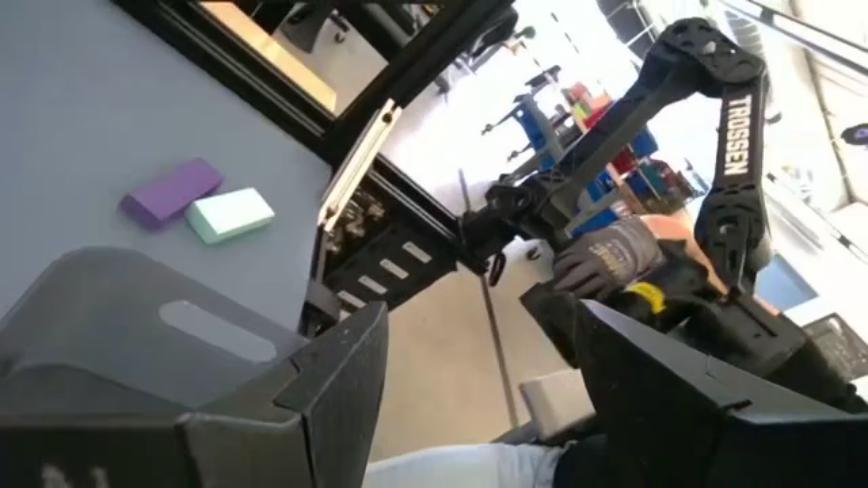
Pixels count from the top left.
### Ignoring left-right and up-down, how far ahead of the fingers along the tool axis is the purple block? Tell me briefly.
Still 17.5 cm.

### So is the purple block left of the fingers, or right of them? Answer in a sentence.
I'm going with left.

